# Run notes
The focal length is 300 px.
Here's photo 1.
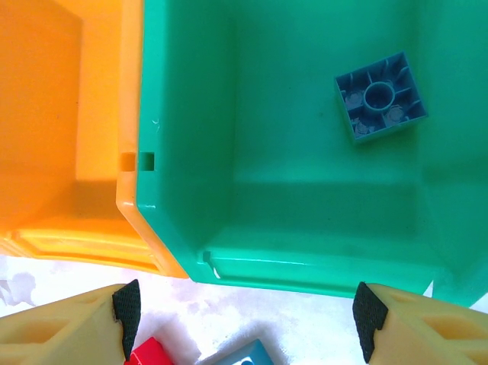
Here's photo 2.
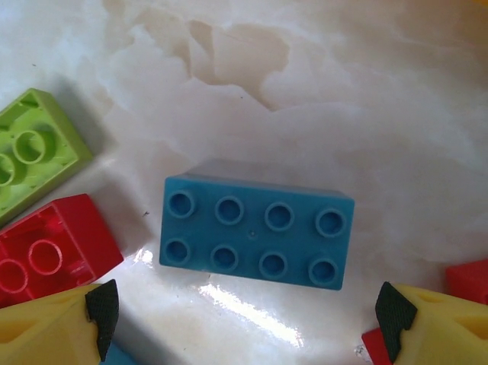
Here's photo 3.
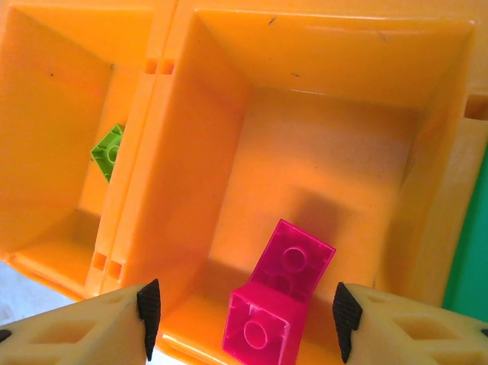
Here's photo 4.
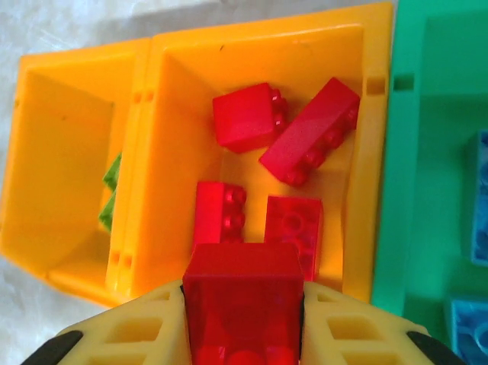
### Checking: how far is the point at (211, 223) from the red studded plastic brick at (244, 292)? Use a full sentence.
The Euclidean distance from the point at (211, 223) to the red studded plastic brick at (244, 292) measures 11.5 cm.

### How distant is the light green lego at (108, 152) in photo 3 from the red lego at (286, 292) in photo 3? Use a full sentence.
The 3D distance between the red lego at (286, 292) in photo 3 and the light green lego at (108, 152) in photo 3 comes to 15.4 cm.

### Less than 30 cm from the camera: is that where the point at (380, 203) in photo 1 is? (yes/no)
Yes

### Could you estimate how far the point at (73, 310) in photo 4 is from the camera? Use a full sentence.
Along the camera's viewing axis, the point at (73, 310) in photo 4 is 28.1 cm out.

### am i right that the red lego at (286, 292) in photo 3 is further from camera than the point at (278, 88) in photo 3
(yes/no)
No

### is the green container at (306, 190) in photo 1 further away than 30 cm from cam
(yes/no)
No

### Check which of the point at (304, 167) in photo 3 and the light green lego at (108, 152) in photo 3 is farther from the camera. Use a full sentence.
Of the pair the point at (304, 167) in photo 3 and the light green lego at (108, 152) in photo 3, the one farther out is the light green lego at (108, 152) in photo 3.

